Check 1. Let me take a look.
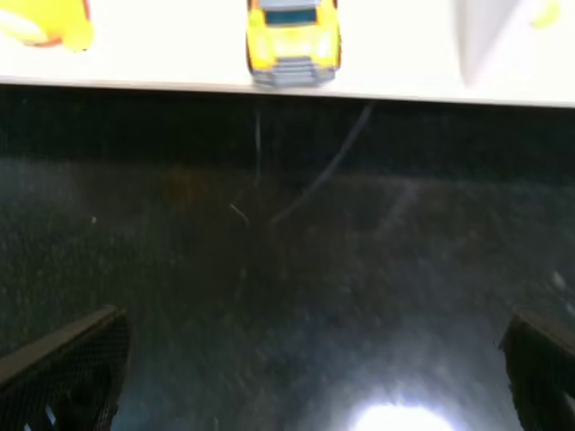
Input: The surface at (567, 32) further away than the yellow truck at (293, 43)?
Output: Yes
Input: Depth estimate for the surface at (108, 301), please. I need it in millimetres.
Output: 329
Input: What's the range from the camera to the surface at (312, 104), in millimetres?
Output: 375
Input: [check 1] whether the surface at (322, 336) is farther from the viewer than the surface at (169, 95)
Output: No
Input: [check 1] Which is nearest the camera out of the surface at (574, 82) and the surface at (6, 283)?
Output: surface at (574, 82)
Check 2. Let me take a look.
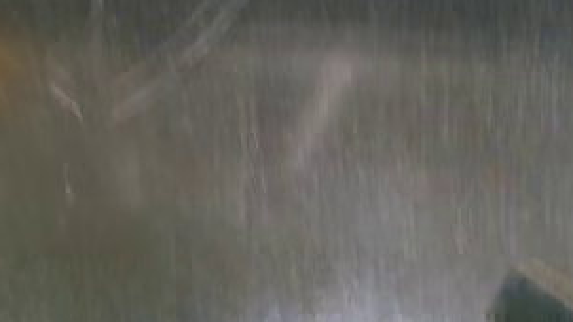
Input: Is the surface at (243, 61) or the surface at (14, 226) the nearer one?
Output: surface at (14, 226)
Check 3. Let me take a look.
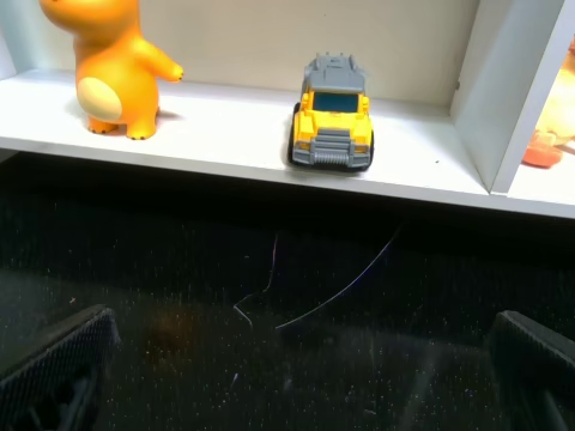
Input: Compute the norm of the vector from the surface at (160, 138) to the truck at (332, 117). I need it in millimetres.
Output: 154
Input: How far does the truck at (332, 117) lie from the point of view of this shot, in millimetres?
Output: 274
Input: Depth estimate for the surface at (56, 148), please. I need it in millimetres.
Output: 322
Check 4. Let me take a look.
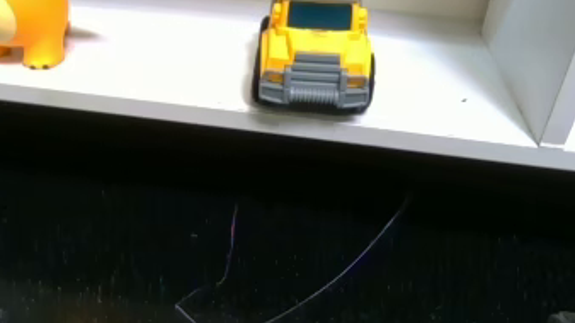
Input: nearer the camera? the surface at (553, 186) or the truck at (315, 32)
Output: truck at (315, 32)
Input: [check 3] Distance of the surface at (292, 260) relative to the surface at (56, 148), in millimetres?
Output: 225
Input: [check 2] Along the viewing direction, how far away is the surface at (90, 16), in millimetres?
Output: 333
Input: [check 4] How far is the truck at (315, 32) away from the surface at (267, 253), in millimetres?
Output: 142
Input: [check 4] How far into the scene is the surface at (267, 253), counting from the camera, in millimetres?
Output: 345
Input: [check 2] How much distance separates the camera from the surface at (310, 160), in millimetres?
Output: 330
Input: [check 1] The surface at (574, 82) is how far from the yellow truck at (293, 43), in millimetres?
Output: 201
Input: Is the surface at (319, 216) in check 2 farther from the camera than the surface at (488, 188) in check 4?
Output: No
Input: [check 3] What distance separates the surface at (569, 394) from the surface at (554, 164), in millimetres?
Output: 321
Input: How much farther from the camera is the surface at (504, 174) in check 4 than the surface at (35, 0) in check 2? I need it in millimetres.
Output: 113
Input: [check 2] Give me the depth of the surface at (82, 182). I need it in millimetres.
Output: 305
